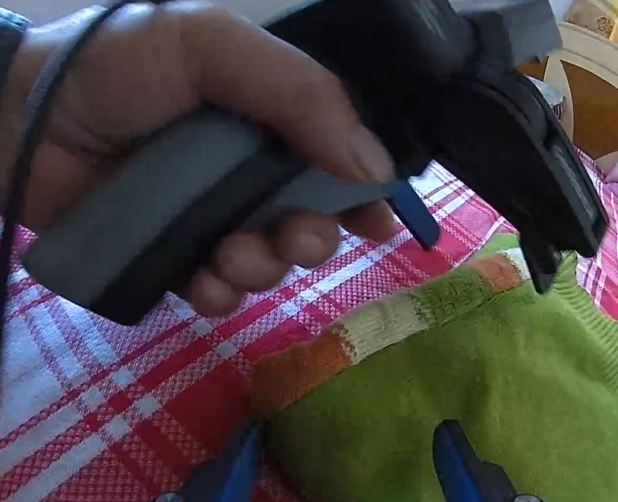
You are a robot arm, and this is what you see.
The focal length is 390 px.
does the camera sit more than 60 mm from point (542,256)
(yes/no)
Yes.

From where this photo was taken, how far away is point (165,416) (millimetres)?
104 mm.

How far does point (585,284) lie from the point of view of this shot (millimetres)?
279 mm.

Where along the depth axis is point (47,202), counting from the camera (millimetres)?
76 mm.

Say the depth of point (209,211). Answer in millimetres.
86 mm.

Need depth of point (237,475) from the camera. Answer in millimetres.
81 mm.

